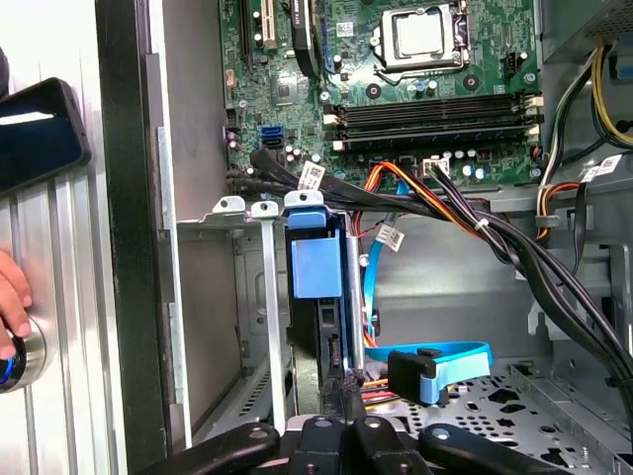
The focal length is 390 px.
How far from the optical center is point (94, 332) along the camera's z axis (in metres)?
0.354

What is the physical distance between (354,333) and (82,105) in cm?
32.5

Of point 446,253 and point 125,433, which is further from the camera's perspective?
point 446,253

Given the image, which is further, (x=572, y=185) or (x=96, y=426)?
(x=96, y=426)

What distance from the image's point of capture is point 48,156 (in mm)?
339

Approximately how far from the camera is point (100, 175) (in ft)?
1.145

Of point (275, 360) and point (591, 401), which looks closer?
point (275, 360)

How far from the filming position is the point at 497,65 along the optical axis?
0.978ft

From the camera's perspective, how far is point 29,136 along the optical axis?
0.341 metres

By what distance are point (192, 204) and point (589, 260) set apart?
0.295 metres

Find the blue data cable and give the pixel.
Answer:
[445,354]

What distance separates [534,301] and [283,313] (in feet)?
0.574

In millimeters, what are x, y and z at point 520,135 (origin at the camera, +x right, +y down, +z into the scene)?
(150, -79, 286)

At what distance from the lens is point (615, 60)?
11.71 inches

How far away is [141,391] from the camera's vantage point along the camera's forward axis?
0.165m

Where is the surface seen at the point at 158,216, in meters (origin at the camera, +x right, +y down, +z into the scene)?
(-0.068, -0.011, 0.167)

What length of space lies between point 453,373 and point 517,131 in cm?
21.7

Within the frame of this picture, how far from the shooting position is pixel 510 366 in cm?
31.2
